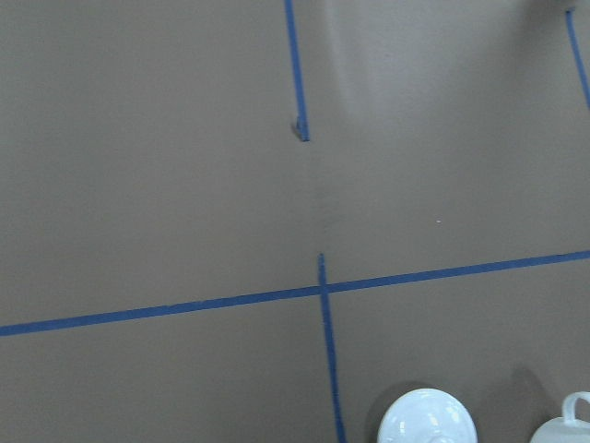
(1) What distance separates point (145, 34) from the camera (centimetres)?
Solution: approx. 51.4 cm
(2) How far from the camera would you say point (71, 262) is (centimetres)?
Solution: approx. 45.1 cm
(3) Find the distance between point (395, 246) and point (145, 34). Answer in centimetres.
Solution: approx. 39.2 cm
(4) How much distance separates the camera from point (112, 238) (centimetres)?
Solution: approx. 46.2 cm
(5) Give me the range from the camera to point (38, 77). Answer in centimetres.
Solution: approx. 48.6 cm
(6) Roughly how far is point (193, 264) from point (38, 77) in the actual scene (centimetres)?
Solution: approx. 27.9 cm
